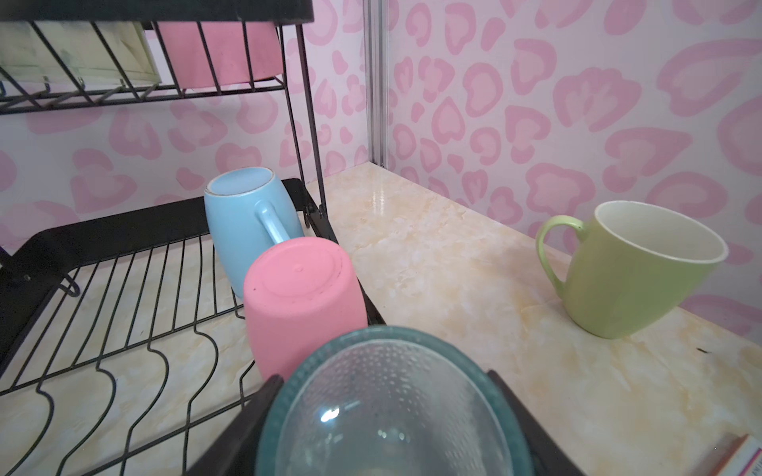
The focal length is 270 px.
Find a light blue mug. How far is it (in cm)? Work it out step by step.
Pixel: (247, 223)
Edges: (214, 243), (296, 212)
Apparent size = sqrt((296 - 214)**2 + (243 - 212)**2) = 88 px
Physical size ~ 7.4 cm
Depth = focal length * physical size / apparent size = 270 * 7.4 / 88 = 22.7 cm
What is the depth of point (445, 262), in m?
0.343
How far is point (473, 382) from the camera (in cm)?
6.9
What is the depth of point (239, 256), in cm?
22.9
